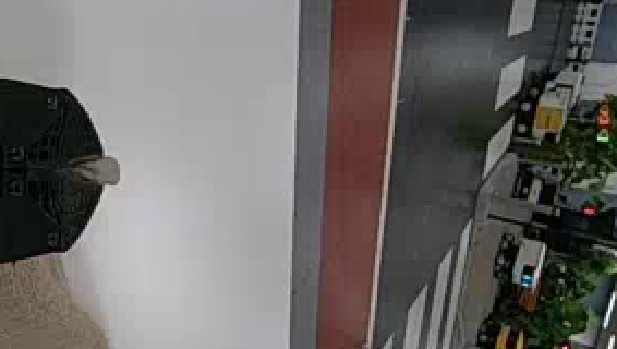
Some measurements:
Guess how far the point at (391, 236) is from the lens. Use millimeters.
3621 millimeters
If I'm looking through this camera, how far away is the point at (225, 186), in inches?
15.0 inches
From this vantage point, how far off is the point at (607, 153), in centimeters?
817.3 centimeters
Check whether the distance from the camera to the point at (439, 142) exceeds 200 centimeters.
yes
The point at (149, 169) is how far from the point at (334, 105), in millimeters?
2091 millimeters
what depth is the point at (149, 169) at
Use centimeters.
30.6 centimeters
